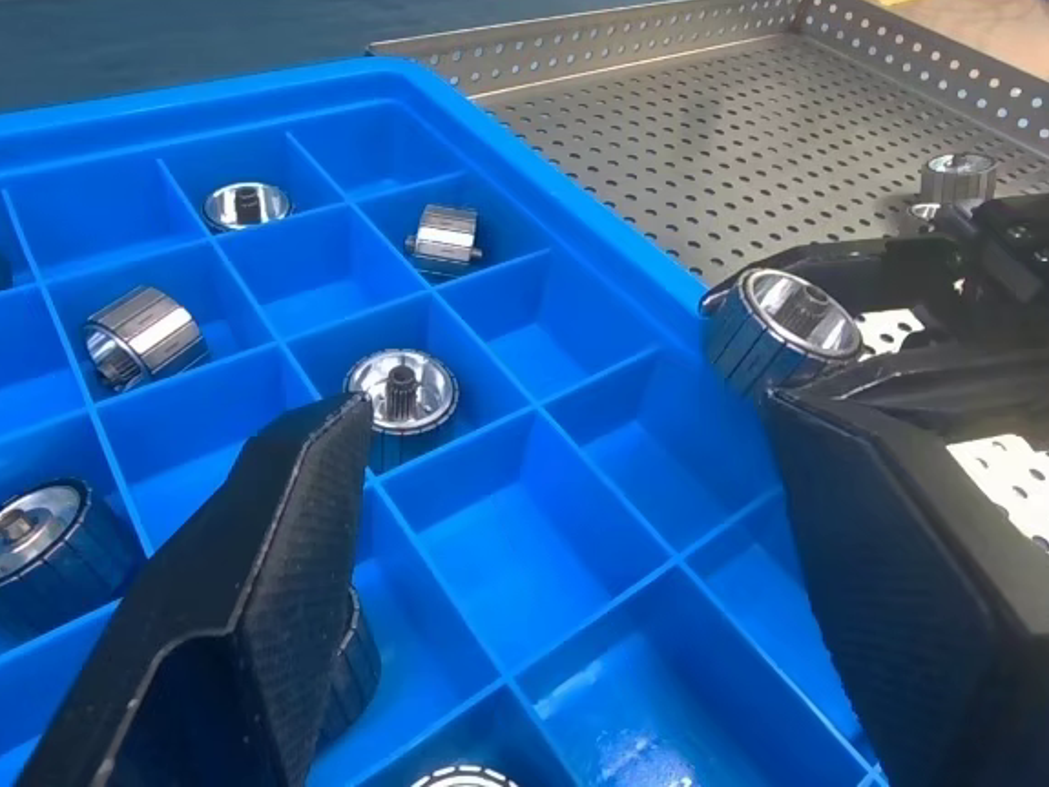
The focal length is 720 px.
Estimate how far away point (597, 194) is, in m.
0.378
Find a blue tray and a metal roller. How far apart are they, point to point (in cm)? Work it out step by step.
Blue tray: pixel (577, 581), depth ≈ 20.2 cm
Metal roller: pixel (145, 338), depth ≈ 20.4 cm
Gap across the image ≈ 14.1 cm
Depth gap = 20.4 − 20.2 = 0.2 cm
Total distance = √(gap across the image² + depth gap²) = √(14.1² + 0.2²) = 14.1 cm
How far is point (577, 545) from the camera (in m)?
0.205
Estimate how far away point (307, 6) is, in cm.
51.8
